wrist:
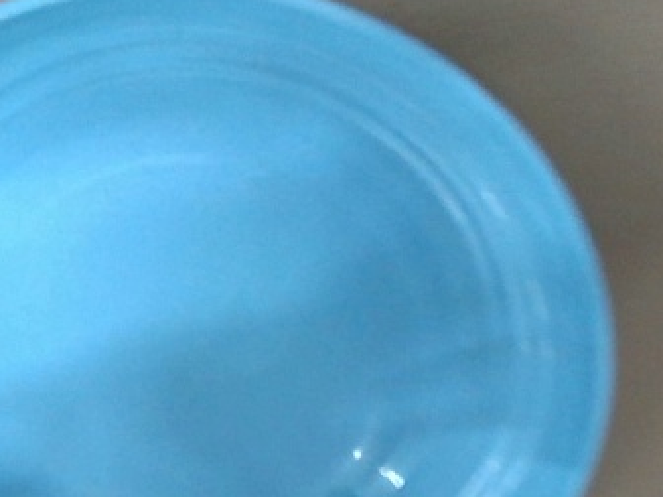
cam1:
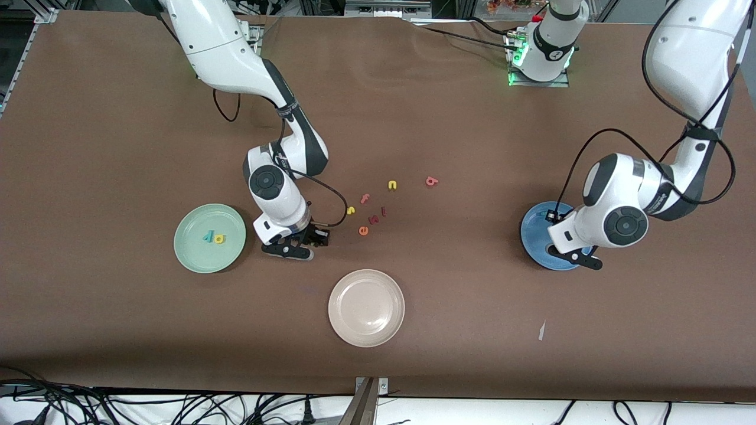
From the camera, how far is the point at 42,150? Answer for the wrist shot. Approx. 17.5 centimetres
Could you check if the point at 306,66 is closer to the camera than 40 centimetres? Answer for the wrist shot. Yes
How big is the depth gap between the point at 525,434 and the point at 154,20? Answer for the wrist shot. Approx. 4.0 centimetres
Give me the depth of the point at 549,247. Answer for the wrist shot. Approx. 17.5 centimetres
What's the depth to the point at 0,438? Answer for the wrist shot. Approx. 19.9 centimetres
